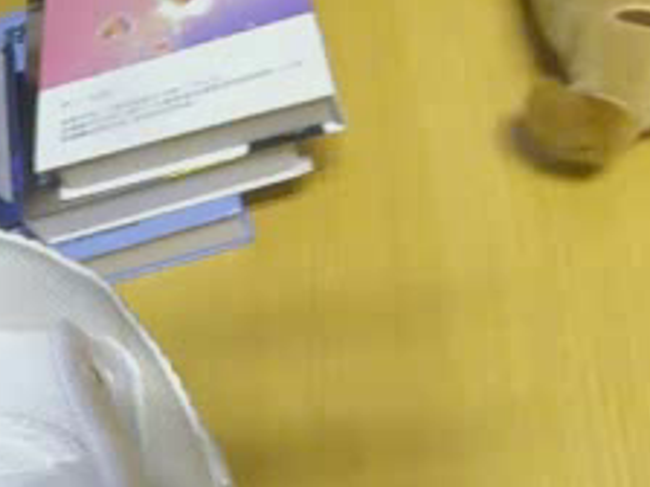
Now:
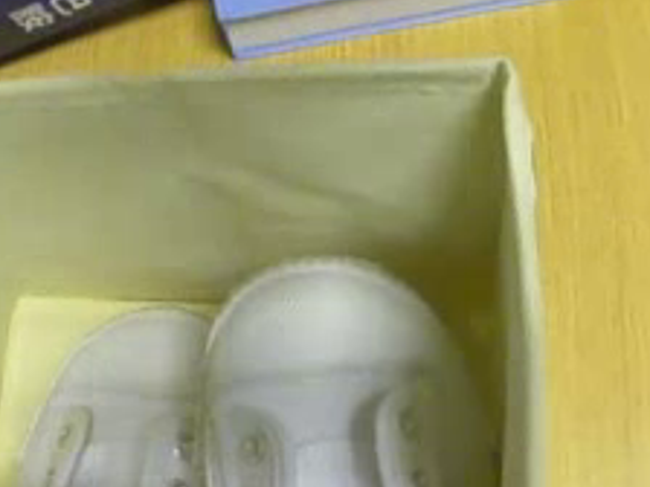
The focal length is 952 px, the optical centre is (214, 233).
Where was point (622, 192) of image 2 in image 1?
[264, 407]
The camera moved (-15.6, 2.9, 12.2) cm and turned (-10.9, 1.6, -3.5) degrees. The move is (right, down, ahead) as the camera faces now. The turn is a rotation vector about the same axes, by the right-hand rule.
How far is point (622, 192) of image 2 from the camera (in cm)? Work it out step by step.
Match in image 1: (264, 407)
Lens distortion: too large to triangulate
Depth by eye ≈ 36.1 cm
